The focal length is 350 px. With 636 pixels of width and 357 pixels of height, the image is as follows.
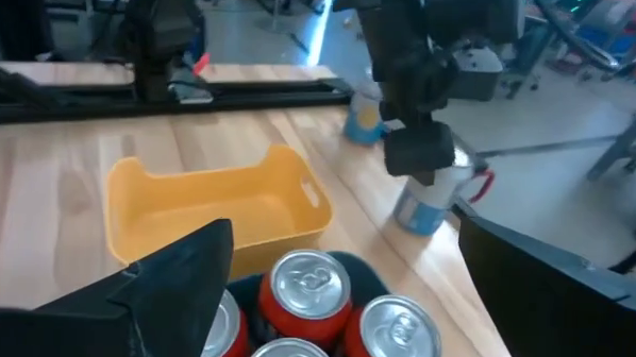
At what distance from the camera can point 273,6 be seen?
3921 mm

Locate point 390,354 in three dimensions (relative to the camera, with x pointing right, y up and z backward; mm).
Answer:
(44, -105, -204)

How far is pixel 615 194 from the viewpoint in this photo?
2497mm

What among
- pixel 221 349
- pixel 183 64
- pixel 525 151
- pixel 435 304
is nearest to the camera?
pixel 221 349

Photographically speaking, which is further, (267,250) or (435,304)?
(435,304)

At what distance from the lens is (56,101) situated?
18.79 inches

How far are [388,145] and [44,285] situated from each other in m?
0.338

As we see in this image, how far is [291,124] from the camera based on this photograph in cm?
61.2

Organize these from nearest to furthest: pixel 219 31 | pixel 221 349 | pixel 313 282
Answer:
pixel 221 349 < pixel 313 282 < pixel 219 31

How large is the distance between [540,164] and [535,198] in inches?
20.91

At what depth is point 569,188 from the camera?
2.427 meters

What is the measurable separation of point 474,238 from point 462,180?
0.335 meters

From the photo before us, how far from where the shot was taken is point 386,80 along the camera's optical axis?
323mm

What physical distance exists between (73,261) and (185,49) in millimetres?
329

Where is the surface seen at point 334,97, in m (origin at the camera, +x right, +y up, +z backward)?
(0.033, 0.163, -0.692)

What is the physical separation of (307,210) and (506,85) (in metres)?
3.770

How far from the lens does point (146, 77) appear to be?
51.4 centimetres

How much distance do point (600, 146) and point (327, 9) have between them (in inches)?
135.76

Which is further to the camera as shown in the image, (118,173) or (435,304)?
(435,304)

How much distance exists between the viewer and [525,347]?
0.079 metres

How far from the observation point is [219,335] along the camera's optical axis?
0.194 m

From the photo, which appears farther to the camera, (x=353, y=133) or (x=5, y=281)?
(x=353, y=133)

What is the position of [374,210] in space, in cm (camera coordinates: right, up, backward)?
(8.0, -4.6, -48.6)
